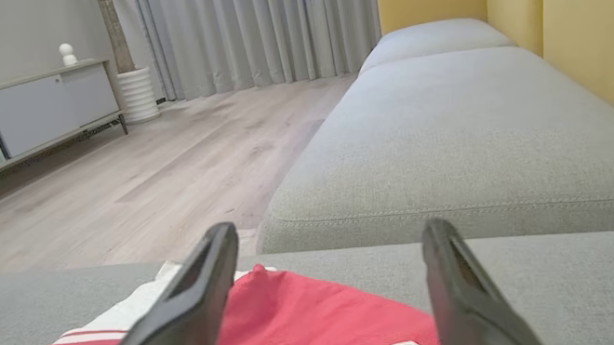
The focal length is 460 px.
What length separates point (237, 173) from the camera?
1.88 metres

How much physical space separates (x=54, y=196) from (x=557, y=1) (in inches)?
81.51

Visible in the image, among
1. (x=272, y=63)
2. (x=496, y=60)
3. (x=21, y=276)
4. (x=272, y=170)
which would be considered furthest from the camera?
(x=272, y=63)

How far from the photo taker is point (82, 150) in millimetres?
2876

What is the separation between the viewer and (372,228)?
56.8 cm

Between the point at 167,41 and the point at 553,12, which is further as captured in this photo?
the point at 167,41

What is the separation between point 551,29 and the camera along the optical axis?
1.29 m

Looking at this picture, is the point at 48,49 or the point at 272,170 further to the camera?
the point at 48,49

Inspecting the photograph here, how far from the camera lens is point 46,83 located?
97.46 inches

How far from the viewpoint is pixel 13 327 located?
0.40 m

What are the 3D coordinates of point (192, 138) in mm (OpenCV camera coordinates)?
(-642, -188, 2611)

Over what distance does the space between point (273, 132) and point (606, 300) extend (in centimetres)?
214.7

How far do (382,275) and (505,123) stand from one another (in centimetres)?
44.4

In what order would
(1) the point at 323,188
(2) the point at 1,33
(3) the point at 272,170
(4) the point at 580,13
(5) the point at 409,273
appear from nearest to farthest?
(5) the point at 409,273 → (1) the point at 323,188 → (4) the point at 580,13 → (3) the point at 272,170 → (2) the point at 1,33

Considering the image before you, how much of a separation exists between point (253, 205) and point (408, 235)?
1036 millimetres

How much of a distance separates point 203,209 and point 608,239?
1.38 m

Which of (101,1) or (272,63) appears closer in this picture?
(101,1)

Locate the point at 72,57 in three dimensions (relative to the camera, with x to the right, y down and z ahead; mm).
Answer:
(-1469, -718, 2957)

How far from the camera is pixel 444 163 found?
1.994 ft

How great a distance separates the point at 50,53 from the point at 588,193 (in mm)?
3230

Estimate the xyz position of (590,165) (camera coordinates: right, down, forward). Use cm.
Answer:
(34.2, -0.8, 54.1)

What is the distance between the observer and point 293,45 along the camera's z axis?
145.54 inches

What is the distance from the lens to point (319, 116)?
8.205 ft
